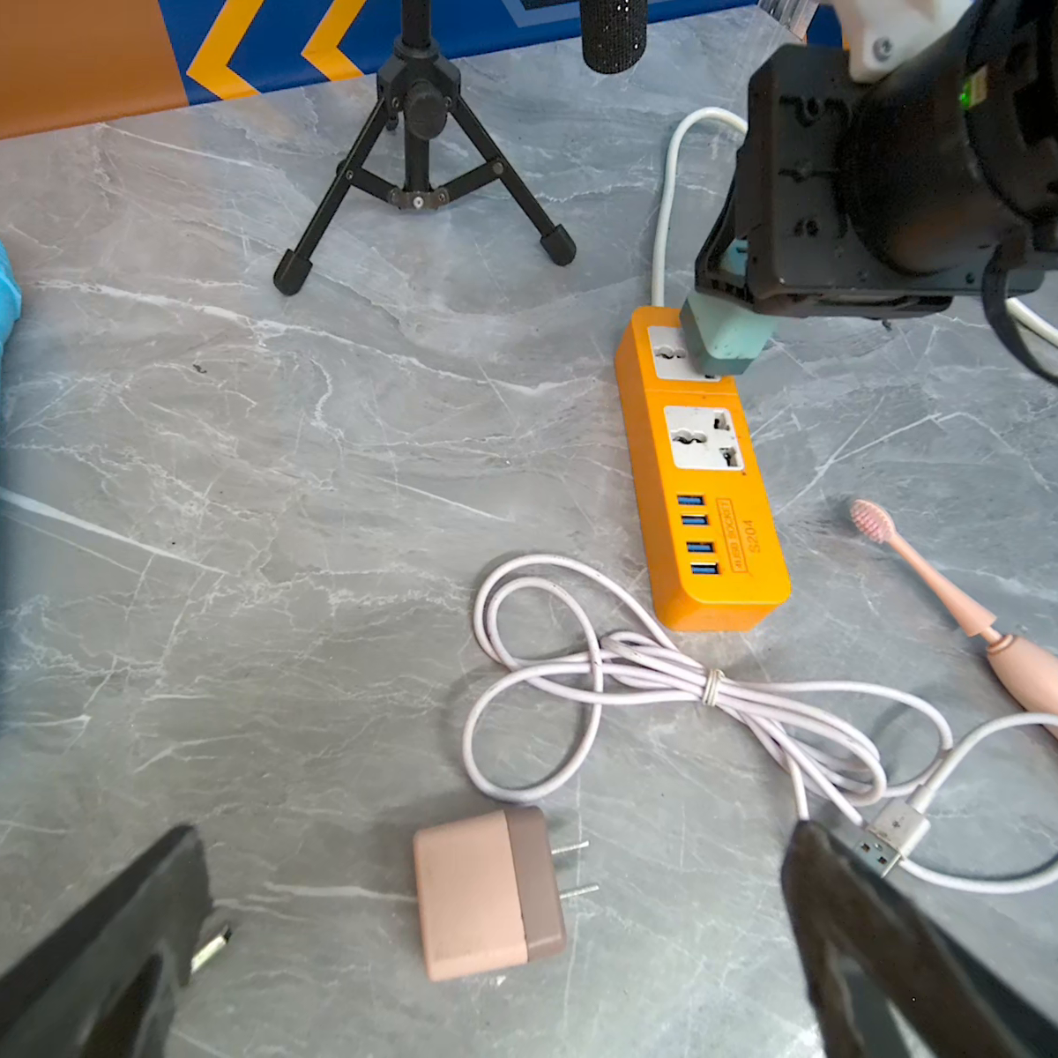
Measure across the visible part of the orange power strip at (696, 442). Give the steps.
Physical size: about 15.9 cm
Edges: (675, 310), (728, 631)
Size in pixels = sqrt((728 - 675)^2 + (631 - 310)^2) = 325 px
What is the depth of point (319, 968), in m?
0.199
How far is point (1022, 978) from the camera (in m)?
0.222
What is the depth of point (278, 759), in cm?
22.6
